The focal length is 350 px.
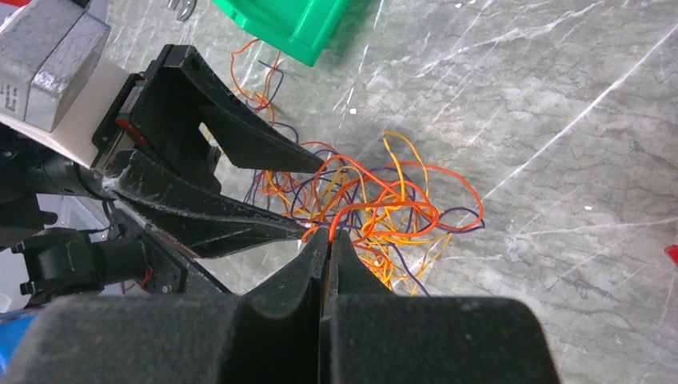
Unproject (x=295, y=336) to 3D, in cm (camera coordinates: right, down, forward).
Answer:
(-0.7, 2.0, 4.7)

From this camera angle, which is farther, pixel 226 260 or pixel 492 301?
pixel 226 260

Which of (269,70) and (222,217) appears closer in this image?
(222,217)

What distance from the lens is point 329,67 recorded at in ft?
1.111

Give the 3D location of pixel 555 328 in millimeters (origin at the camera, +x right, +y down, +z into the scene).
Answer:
(150, 99, 246)

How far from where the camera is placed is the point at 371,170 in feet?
1.047

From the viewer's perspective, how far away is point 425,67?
28.9 cm

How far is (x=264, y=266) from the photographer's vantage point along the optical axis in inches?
15.58

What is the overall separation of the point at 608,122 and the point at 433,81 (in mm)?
125

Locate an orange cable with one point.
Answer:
(376,210)

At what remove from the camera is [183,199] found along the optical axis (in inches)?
7.25

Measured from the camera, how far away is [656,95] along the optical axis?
0.697ft

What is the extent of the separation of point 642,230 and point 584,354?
0.307 feet

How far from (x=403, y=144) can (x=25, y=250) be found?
427 millimetres

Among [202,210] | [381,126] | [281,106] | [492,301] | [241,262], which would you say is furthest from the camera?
[241,262]

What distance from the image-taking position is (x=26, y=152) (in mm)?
201

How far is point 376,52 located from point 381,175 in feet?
0.365

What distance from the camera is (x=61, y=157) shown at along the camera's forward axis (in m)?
0.205
